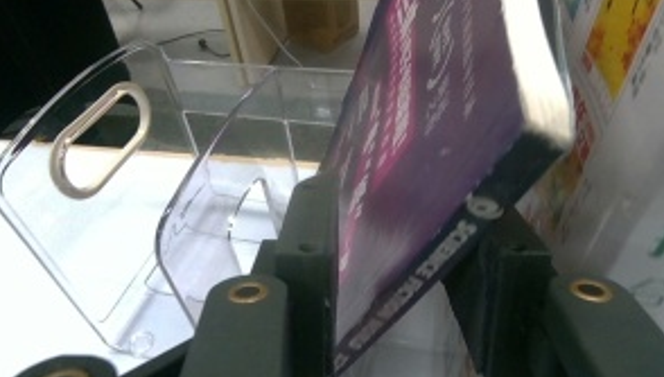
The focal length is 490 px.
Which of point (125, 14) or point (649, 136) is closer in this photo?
point (649, 136)

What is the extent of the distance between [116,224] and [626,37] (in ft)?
1.274

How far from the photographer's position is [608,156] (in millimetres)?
85

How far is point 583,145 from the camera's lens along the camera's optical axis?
9.7 cm

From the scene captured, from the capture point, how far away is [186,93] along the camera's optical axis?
0.331 metres

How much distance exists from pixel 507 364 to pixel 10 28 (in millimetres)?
1566

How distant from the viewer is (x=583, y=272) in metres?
0.075

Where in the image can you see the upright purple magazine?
[434,120]

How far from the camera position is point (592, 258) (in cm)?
7.2

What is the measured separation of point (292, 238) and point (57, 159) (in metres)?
0.222

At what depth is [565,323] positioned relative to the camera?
0.062m

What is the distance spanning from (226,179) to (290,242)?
0.191 metres

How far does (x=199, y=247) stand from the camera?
0.810 ft

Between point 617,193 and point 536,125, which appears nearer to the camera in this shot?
point 536,125

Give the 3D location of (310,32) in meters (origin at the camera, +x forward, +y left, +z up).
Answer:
(1.901, 0.082, 0.606)

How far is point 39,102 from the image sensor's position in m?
1.470

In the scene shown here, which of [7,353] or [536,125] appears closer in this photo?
[536,125]

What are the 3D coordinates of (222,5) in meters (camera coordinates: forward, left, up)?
(1.576, 0.350, 0.588)
